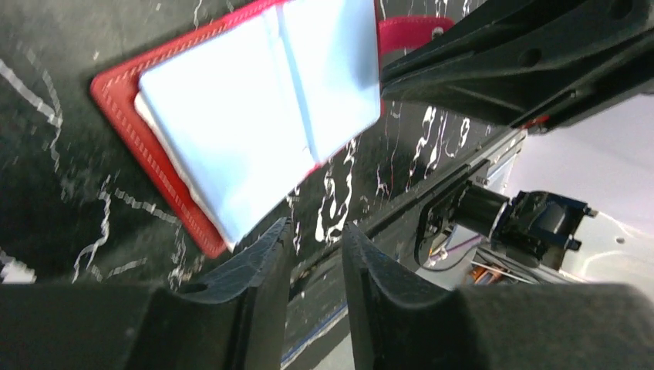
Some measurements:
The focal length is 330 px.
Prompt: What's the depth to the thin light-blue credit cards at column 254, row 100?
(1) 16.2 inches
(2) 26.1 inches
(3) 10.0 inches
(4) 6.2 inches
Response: 4

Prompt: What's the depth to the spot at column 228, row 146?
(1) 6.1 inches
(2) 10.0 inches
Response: 1

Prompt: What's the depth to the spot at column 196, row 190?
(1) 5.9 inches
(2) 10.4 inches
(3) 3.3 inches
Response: 1

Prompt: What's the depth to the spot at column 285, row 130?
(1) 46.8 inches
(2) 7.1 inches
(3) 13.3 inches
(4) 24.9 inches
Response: 2

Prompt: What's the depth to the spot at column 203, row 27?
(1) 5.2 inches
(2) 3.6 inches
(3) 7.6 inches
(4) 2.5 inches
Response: 1

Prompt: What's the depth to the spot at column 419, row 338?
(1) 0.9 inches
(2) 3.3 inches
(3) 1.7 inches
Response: 3

